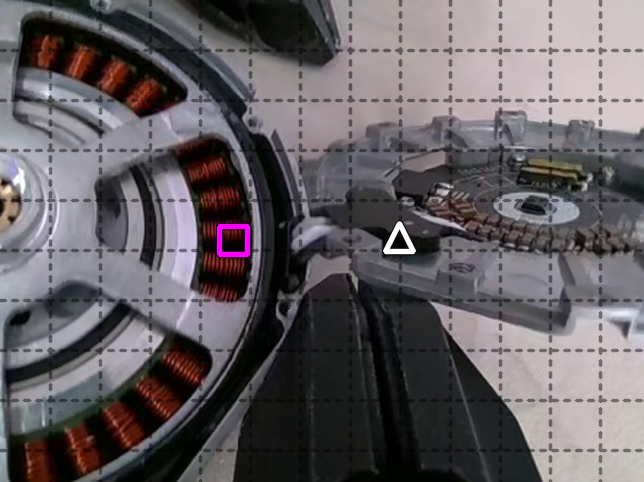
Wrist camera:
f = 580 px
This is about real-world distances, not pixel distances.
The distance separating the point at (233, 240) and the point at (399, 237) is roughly 3 cm.
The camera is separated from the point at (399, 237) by 9 cm.
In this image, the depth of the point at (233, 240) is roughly 10 cm.
